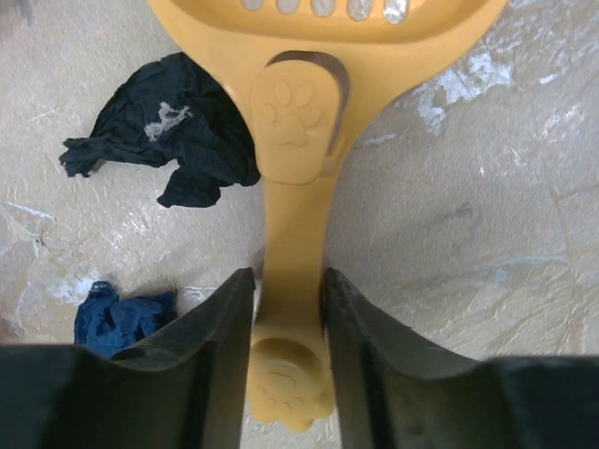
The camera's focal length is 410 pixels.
[INFO] the surface at column 337, row 329 camera depth (inches): 4
[INFO] the dark navy wad near column 169, row 131 to the surface at column 468, row 133 dist (inches): 4
[INFO] the yellow slotted scoop near column 301, row 196 camera distance (inches): 4
[INFO] sensor-to-surface at column 580, row 62 distance (inches): 5
[INFO] shallower of the dark navy wad near column 169, row 131 and the surface at column 96, row 336: dark navy wad near column 169, row 131
